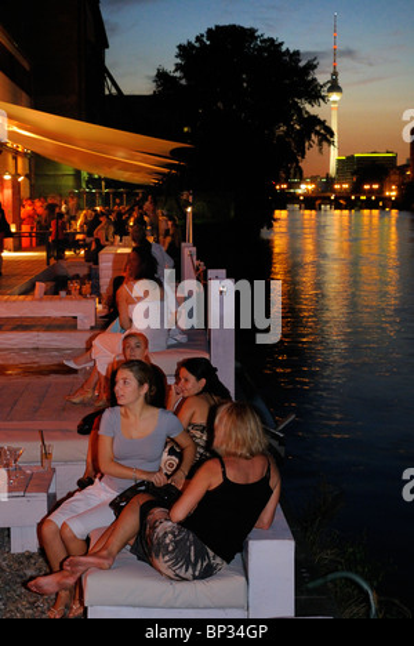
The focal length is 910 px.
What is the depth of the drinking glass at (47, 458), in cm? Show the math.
Endpoints: (46, 443), (46, 469)
Physical span ≈ 17.9 cm
Span in the image = 469 − 443 = 26 px
Distance from the camera = focal length × physical span ÷ span in the image = 910 × 17.9 ÷ 26 = 626.5 cm
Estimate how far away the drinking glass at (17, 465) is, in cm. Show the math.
Endpoints: (18, 447), (16, 478)
Physical span ≈ 21.1 cm
Span in the image = √((18 − 16)² + (478 − 447)²) = 31 px
Distance from the camera = focal length × physical span ÷ span in the image = 910 × 21.1 ÷ 31 = 619.4 cm
